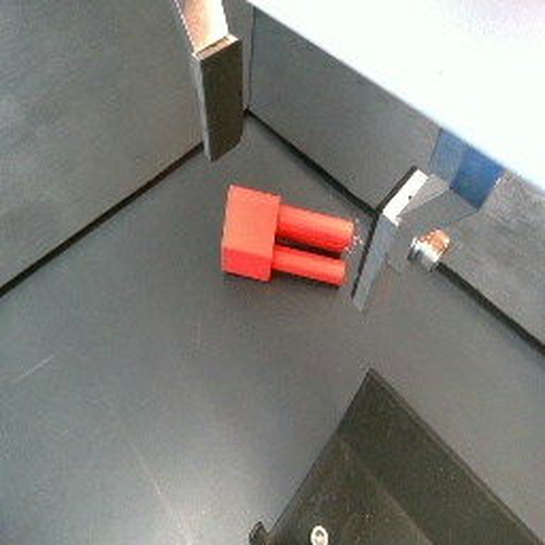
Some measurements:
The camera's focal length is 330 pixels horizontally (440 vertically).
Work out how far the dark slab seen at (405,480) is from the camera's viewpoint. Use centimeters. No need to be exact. 20 centimeters
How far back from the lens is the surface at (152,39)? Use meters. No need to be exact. 0.33 meters
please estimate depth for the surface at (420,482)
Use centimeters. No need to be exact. 19 centimeters
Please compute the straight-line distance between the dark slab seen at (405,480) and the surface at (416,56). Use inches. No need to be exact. 7 inches
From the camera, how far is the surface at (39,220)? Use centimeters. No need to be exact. 29 centimeters
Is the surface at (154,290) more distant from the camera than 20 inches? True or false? false
